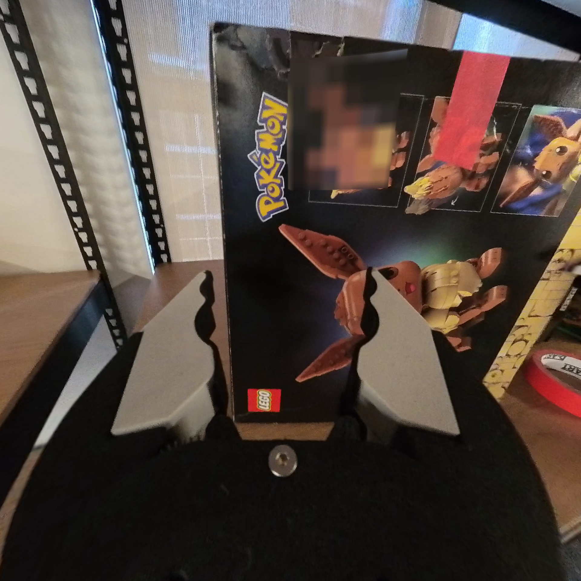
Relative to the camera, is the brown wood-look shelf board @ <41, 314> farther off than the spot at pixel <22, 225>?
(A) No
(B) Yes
A

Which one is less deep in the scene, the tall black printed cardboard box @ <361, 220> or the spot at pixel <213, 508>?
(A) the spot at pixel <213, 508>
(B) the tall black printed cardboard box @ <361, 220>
A

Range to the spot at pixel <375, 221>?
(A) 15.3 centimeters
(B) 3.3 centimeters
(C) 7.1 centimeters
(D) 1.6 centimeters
A

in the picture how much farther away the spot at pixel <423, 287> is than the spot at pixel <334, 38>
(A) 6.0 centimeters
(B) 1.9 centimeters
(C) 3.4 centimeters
A

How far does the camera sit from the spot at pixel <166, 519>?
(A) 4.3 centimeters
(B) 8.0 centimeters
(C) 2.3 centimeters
A

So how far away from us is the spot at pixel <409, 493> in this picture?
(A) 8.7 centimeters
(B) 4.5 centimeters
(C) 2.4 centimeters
B

